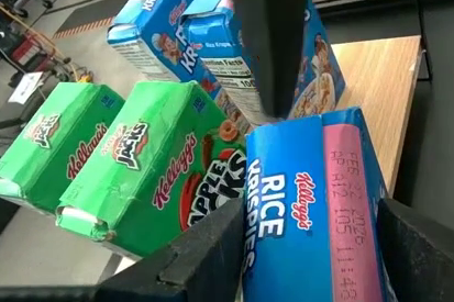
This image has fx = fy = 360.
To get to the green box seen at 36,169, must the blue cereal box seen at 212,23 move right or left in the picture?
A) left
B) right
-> A)
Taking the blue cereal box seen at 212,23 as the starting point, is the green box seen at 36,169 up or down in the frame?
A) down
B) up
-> A)
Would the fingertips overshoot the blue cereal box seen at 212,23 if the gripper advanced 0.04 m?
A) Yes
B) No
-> B)
